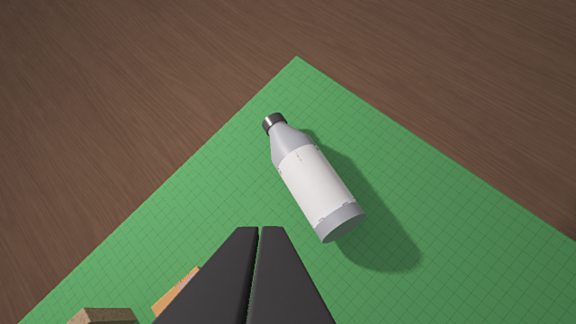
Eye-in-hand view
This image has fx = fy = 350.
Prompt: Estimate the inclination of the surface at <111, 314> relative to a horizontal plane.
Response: 90°

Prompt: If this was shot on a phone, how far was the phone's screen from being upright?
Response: 64°

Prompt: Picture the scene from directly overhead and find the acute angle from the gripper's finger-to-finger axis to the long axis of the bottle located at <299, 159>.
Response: 61°

